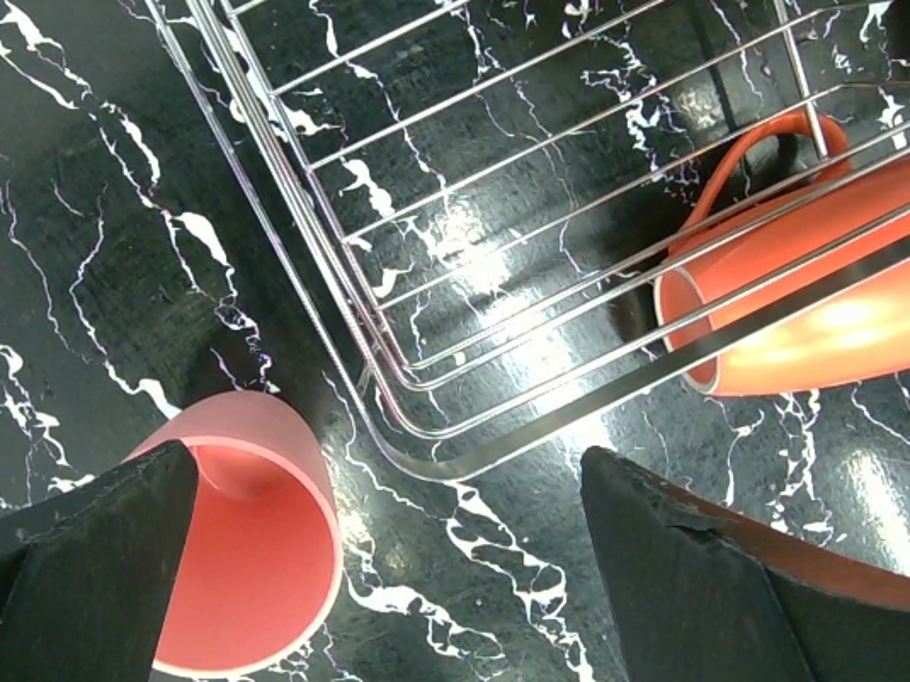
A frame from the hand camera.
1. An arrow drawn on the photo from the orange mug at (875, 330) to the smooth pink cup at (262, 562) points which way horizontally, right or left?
Left.
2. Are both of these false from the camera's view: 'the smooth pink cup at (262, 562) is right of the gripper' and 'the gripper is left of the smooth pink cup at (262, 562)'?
Yes.
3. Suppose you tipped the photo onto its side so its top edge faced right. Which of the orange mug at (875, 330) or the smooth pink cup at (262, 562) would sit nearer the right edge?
The orange mug.
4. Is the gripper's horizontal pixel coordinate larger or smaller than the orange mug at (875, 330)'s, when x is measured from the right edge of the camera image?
Larger.
